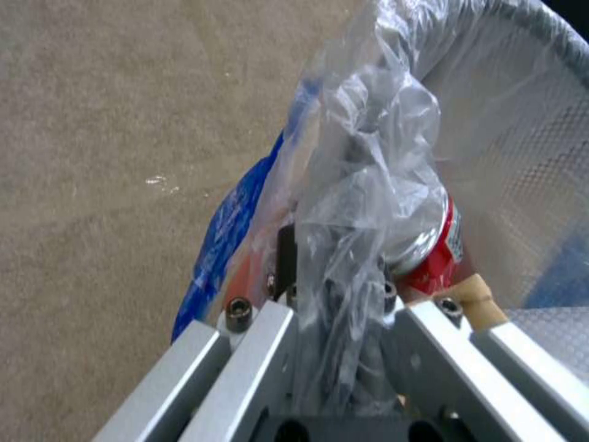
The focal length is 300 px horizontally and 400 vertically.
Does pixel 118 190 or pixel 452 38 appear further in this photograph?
pixel 118 190

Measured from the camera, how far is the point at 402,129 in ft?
0.353

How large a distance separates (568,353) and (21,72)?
0.642m

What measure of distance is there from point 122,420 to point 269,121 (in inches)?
21.57

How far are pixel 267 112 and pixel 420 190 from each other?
1.683 ft

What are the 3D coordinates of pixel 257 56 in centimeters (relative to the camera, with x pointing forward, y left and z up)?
(67.5, 8.5, 27.8)

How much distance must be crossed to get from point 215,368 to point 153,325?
0.971ft

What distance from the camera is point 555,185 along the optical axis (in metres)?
0.173

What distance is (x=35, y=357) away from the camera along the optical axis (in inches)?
11.10

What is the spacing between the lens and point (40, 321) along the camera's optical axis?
0.297 metres

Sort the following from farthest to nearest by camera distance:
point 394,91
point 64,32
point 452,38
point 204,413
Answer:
point 64,32
point 452,38
point 394,91
point 204,413

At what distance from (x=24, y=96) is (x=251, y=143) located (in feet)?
1.051

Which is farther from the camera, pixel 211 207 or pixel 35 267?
pixel 211 207

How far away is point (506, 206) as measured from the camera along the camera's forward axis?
0.630ft

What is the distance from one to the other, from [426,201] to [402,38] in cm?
4.6

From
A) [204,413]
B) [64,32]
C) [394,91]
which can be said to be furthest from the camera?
[64,32]

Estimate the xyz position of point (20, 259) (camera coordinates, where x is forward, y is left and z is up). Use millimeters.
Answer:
(314, 292, -31)

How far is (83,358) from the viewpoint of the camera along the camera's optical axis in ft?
0.972

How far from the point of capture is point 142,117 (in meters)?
0.467

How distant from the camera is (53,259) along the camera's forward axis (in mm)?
326

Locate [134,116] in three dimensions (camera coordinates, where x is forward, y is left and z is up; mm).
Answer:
(461, 249, 120)

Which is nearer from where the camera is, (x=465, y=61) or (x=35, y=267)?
(x=465, y=61)

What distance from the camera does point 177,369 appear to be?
7.2cm
